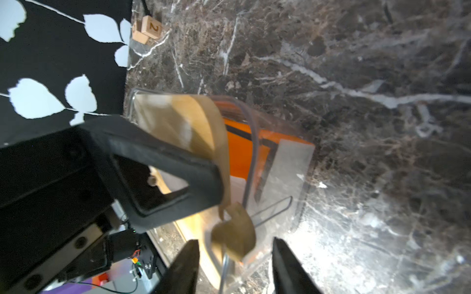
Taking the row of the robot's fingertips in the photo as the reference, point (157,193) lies above it.
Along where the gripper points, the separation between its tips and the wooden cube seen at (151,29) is 37.1 cm.
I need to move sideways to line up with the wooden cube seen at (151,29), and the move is 18.4 cm left.
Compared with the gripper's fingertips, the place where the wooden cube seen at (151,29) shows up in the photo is higher.
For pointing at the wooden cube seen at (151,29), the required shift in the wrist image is up.
